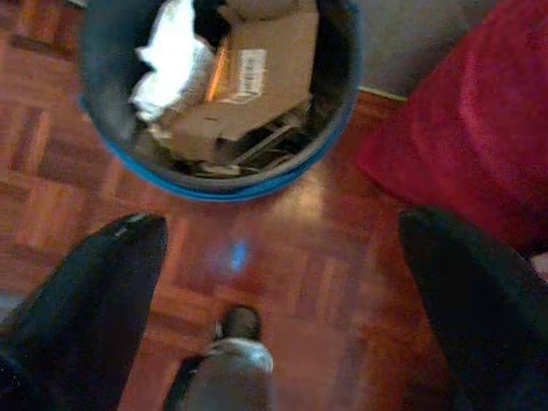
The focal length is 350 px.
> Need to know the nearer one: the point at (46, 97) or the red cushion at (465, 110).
red cushion at (465, 110)
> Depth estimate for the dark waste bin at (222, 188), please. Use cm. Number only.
39.1
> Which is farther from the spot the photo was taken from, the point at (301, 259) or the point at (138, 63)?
point at (301, 259)
